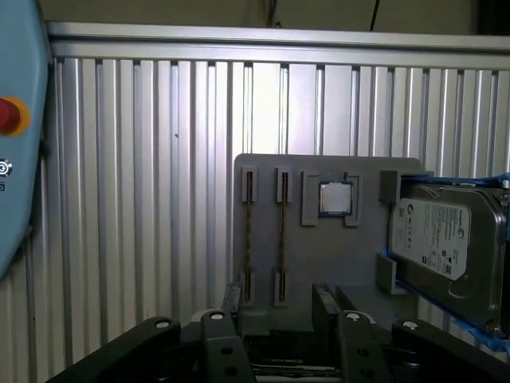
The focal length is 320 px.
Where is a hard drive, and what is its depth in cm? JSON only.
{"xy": [449, 230], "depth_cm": 25.0}
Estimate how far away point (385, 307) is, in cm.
35.5
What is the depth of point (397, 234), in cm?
32.6
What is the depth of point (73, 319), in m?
0.348
